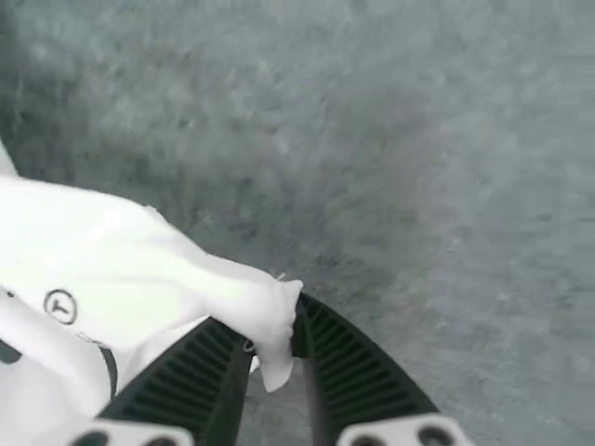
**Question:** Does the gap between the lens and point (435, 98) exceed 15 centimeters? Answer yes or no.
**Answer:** yes

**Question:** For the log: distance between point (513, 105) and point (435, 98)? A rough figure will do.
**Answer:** 6 centimeters

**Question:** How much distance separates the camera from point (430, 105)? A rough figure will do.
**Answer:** 25 centimeters

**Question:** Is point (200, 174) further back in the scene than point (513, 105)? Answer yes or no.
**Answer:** no

